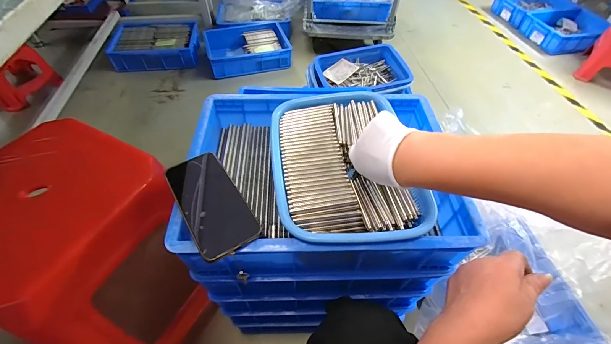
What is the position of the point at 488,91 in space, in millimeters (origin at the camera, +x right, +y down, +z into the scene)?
(904, -400, 1451)

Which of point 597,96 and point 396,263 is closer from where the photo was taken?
point 396,263

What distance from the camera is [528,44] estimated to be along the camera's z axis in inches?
63.80

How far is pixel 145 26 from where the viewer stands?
5.103 ft

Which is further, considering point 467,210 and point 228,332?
point 228,332

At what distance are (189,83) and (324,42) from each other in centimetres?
79.2

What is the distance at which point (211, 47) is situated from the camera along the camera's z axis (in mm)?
1501

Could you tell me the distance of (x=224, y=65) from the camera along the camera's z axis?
140.9 centimetres

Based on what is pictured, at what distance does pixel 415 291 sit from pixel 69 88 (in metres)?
1.562

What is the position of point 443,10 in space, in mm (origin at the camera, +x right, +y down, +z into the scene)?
(916, -1068, 1944)

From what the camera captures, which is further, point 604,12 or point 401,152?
point 604,12

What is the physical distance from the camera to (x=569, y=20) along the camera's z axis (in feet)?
5.404

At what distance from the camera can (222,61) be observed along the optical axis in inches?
55.14

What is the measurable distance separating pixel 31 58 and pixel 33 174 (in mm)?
1323

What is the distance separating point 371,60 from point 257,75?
0.602 meters

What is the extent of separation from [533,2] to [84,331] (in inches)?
100.42

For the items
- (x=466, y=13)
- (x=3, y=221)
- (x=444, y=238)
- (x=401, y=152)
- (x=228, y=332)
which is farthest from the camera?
(x=466, y=13)

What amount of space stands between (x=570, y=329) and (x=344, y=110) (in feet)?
2.463

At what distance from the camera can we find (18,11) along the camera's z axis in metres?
0.246

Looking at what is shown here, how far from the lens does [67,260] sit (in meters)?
0.393

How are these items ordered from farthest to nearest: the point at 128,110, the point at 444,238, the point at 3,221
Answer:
the point at 128,110 → the point at 3,221 → the point at 444,238

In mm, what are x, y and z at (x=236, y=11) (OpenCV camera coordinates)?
(-388, -897, 1641)

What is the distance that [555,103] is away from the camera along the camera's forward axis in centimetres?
138.3
